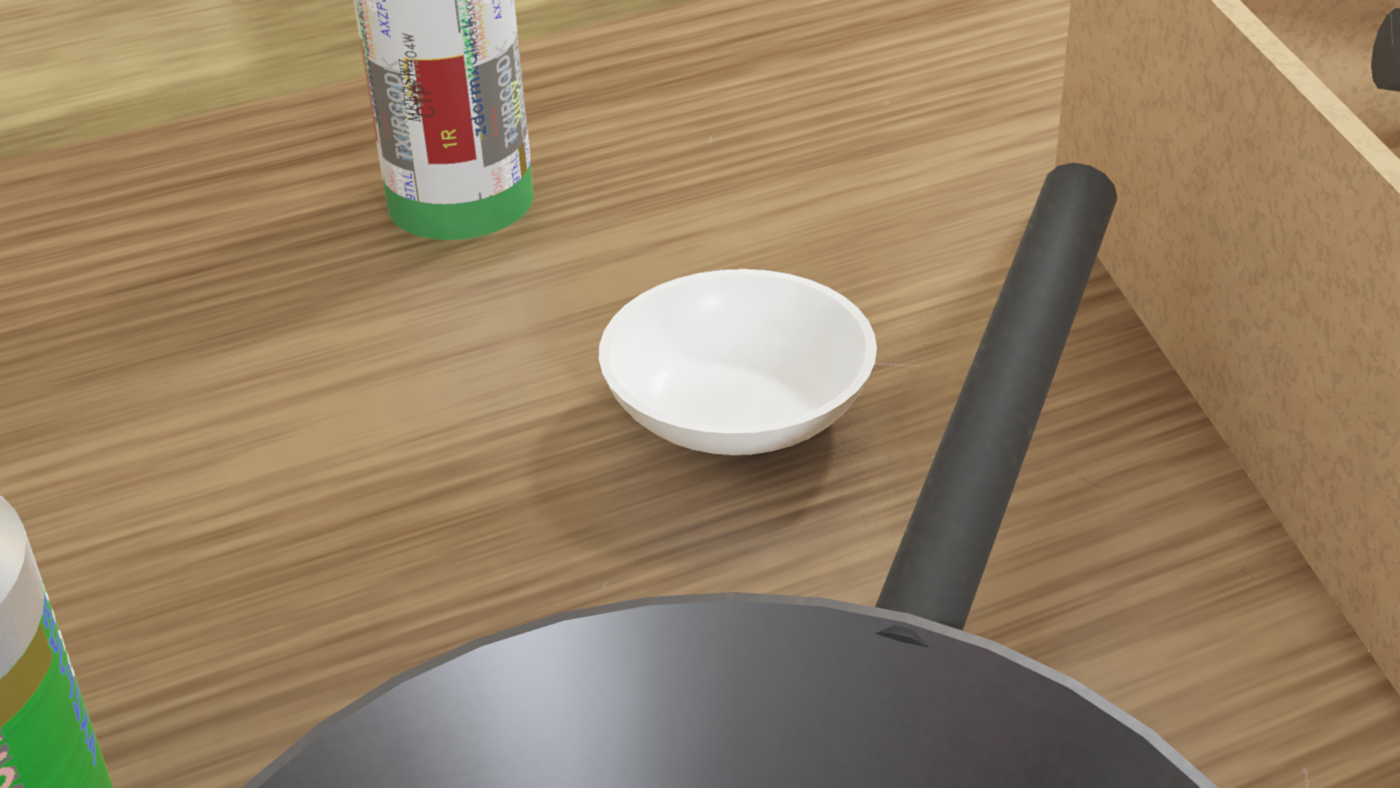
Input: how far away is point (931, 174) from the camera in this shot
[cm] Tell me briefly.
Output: 67.8 centimetres, roughly.
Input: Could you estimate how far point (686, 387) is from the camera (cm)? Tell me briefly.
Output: Estimated at 57.5 centimetres.
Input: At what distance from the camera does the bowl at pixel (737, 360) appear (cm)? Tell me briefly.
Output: Depth: 58.5 centimetres.
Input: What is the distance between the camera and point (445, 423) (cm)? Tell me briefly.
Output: 57.1 centimetres from the camera.
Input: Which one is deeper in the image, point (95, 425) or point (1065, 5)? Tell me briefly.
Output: Point (1065, 5) lies farther out.
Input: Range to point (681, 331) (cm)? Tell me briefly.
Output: Looks like 58.7 centimetres.
